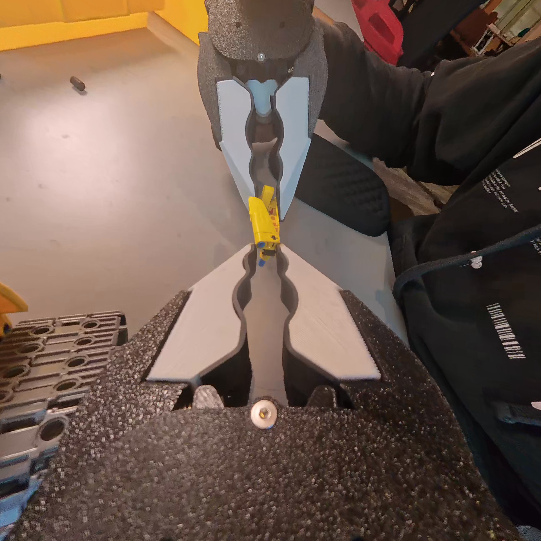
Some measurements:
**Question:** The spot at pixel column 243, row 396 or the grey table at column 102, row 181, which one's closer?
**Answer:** the spot at pixel column 243, row 396

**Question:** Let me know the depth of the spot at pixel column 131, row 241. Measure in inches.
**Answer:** 6.7 in

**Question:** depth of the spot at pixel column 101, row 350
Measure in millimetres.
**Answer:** 89 mm

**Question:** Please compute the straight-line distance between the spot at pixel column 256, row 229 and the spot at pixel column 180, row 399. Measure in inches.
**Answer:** 4.2 in

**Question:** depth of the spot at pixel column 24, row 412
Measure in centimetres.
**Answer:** 6.3 cm

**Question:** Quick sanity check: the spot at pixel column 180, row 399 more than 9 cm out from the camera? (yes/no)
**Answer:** no

